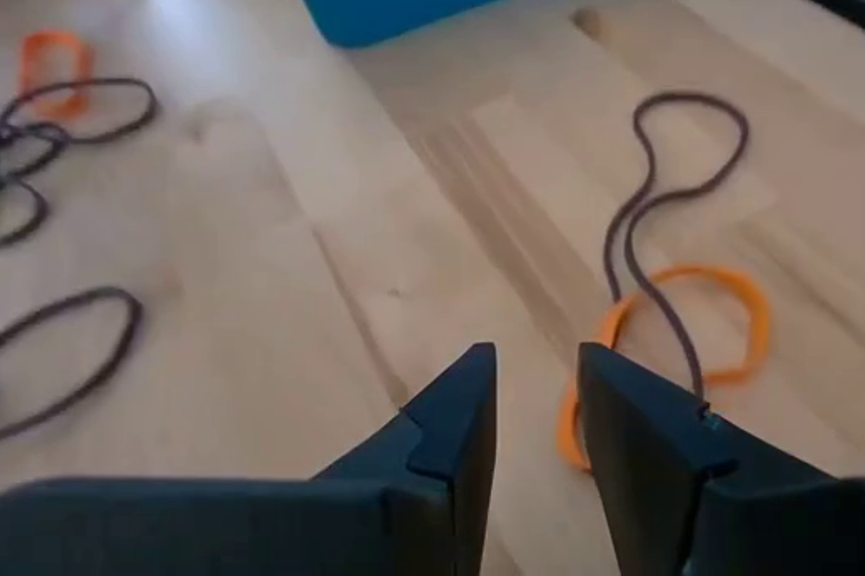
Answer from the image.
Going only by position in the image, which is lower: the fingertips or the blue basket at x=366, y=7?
the fingertips
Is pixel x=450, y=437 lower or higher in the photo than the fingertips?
lower
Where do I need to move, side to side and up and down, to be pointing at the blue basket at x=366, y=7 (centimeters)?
left: 6.5 cm; up: 8.7 cm
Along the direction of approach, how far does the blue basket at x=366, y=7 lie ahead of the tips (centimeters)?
16.2 cm
